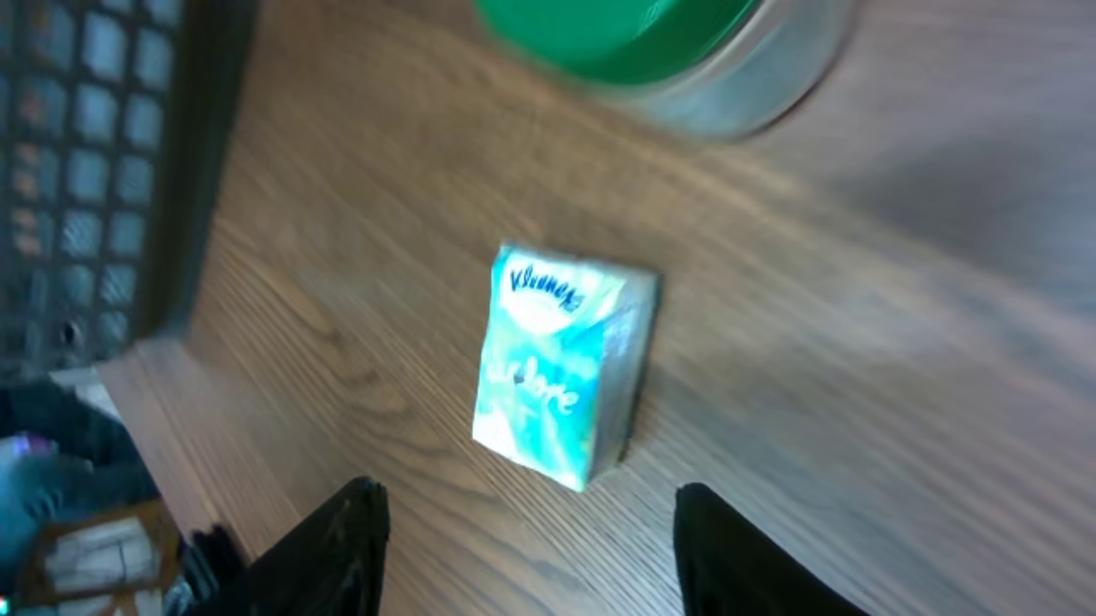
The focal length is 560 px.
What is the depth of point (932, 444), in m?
0.146
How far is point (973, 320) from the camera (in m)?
0.140
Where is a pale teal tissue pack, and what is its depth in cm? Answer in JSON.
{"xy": [572, 305], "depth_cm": 17.6}
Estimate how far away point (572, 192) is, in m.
0.210
